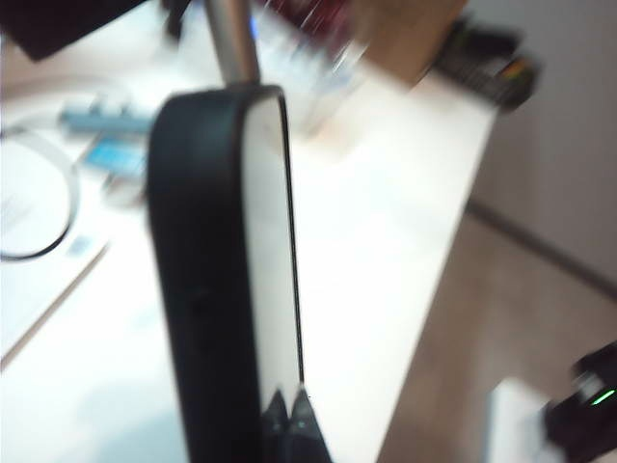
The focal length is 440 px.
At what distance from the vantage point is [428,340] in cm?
159.7

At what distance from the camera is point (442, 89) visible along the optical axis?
1.320m

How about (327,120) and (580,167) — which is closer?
(327,120)

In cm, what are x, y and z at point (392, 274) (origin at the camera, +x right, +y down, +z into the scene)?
(10.6, 5.8, 61.0)

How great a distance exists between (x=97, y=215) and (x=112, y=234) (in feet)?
0.107

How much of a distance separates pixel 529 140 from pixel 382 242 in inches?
71.04

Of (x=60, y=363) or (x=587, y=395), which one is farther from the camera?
(x=587, y=395)

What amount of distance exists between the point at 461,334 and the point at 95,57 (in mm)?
1499

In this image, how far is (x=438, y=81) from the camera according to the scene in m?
1.359

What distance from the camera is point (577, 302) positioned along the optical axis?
2.189 m

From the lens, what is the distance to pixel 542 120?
81.04 inches

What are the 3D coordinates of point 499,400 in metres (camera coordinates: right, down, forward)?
(0.221, 0.203, 0.531)

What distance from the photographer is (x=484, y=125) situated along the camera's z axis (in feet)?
4.050

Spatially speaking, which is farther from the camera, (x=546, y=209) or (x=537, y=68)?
(x=546, y=209)

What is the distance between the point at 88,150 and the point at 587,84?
2067 millimetres

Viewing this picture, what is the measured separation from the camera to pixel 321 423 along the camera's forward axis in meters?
0.414

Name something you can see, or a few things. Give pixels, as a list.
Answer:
- black phone (207,270)

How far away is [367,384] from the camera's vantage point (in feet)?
1.526
